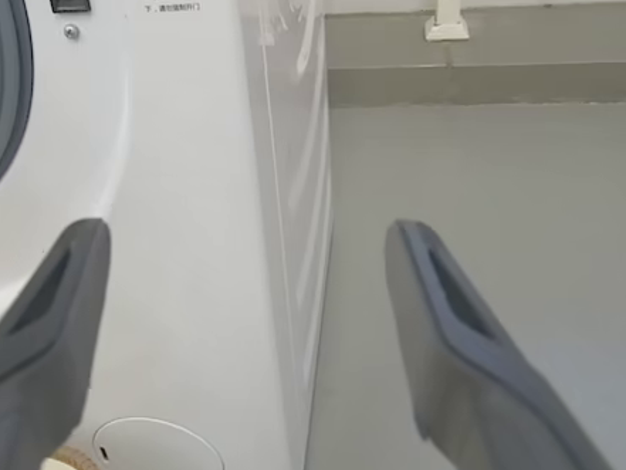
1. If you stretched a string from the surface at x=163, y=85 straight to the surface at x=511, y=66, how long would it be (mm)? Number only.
804
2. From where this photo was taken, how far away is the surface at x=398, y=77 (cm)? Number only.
104.5
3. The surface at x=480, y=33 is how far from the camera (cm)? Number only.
110.9
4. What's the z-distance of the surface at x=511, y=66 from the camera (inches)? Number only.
40.7
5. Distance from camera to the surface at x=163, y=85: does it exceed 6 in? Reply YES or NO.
YES
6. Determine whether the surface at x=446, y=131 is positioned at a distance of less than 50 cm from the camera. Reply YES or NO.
NO
